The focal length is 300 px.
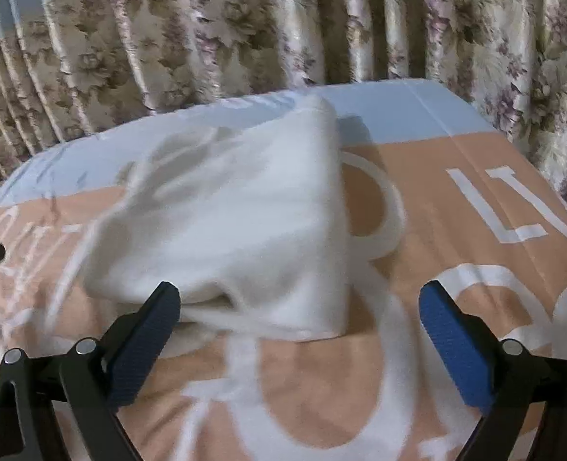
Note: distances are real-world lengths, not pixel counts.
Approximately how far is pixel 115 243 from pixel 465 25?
809 mm

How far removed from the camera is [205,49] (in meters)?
0.576

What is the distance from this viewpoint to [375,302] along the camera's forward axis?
0.195 m

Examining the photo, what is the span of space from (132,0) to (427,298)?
0.840 meters

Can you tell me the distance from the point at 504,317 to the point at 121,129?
0.685 m

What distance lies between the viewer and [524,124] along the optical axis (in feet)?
1.604

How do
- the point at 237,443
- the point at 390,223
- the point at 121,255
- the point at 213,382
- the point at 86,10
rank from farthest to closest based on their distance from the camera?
1. the point at 86,10
2. the point at 390,223
3. the point at 121,255
4. the point at 213,382
5. the point at 237,443

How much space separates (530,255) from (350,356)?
168mm

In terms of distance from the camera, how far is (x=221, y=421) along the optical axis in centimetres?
15.3

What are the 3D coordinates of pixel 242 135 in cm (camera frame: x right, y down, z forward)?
(-4.6, -10.5, 32.0)

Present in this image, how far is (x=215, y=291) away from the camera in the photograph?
0.170m

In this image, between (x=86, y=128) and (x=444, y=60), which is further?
(x=86, y=128)

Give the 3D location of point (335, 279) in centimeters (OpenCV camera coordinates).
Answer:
(3.0, 2.9, 17.4)

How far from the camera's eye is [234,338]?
19.5 cm

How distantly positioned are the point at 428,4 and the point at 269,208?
0.627 meters

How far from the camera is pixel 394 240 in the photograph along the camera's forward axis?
230 mm

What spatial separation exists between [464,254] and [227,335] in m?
0.186

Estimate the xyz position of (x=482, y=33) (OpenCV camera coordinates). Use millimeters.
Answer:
(471, -455, 476)

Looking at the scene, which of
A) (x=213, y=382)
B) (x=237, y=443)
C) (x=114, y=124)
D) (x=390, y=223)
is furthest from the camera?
(x=114, y=124)

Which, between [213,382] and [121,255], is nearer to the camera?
[213,382]

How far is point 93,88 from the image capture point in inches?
25.97

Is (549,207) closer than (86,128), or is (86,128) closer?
(549,207)

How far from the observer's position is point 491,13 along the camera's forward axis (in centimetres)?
41.7
